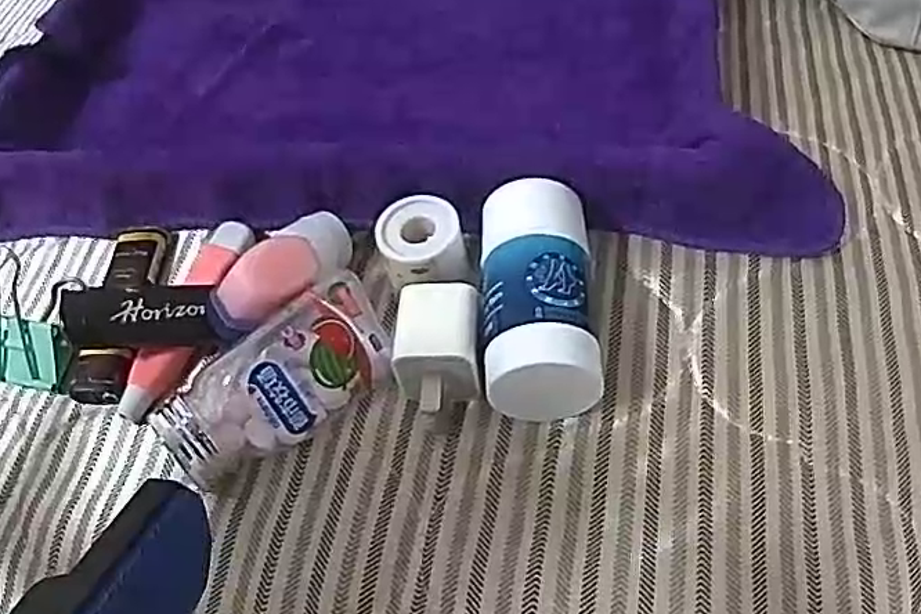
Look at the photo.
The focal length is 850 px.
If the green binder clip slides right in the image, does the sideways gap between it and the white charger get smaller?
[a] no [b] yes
[b]
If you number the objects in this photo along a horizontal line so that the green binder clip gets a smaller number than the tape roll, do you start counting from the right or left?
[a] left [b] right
[a]
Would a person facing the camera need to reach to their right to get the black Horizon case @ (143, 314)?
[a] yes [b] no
[a]
